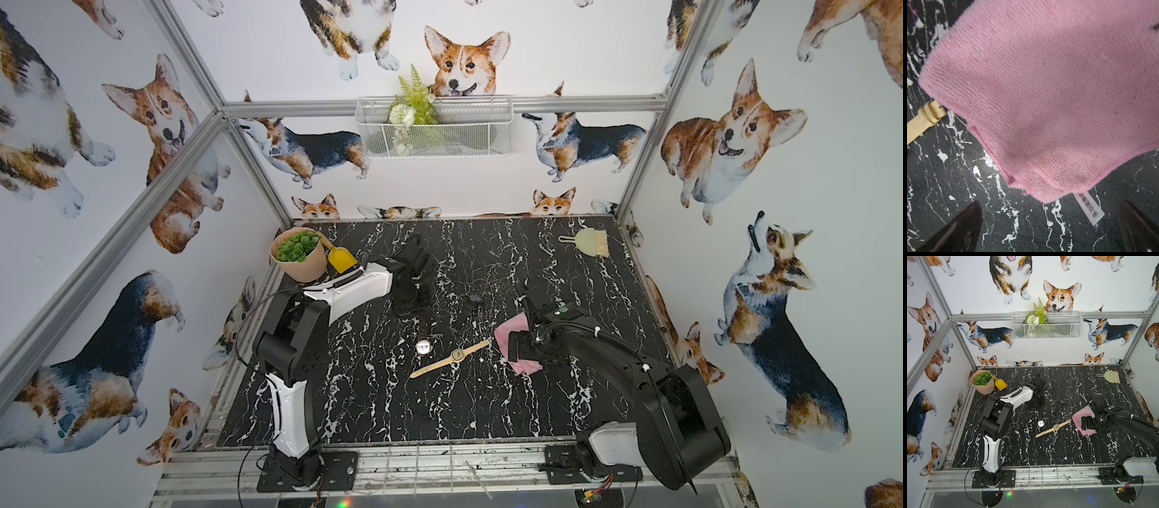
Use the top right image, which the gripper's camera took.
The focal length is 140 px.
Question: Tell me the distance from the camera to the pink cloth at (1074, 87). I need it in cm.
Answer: In camera coordinates, the pink cloth at (1074, 87) has a depth of 9.8 cm.

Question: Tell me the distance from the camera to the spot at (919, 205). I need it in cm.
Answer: In camera coordinates, the spot at (919, 205) has a depth of 20.0 cm.

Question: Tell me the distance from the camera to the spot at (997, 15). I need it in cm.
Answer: In camera coordinates, the spot at (997, 15) has a depth of 8.6 cm.

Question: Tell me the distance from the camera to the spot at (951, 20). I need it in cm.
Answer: In camera coordinates, the spot at (951, 20) has a depth of 12.4 cm.

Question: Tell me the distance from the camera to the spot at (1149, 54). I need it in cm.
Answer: In camera coordinates, the spot at (1149, 54) has a depth of 6.9 cm.

